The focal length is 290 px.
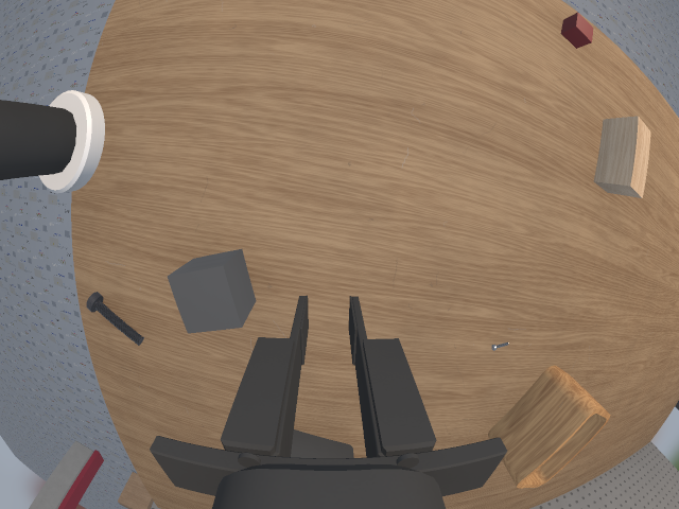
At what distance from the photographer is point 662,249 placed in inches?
8.72

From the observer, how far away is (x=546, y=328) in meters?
0.23

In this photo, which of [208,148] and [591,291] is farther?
[591,291]

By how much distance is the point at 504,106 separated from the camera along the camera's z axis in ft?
0.58

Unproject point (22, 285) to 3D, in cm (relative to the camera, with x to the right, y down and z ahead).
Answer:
(-173.3, 17.1, 86.6)

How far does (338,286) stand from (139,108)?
0.689 feet

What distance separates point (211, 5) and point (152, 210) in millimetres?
168

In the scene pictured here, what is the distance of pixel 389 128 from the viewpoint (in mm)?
180

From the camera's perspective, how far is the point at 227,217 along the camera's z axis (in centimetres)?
19.0

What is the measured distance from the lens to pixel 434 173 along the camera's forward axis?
0.619 feet

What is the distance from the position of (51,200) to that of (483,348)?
4.997ft

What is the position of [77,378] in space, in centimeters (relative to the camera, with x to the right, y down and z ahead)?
(-146.0, 69.0, 101.8)

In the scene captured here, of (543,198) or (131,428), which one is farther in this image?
(131,428)

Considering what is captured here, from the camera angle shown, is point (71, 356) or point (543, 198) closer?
point (543, 198)

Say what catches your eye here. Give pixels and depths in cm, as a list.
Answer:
- bin (547, 427): 20.0 cm
- bolt (112, 317): 19.4 cm
- block (213, 292): 16.1 cm
- cube (573, 34): 14.4 cm

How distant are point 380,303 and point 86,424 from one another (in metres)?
2.23

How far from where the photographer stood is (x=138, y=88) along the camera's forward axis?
0.16 meters

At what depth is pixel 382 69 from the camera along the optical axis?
168mm
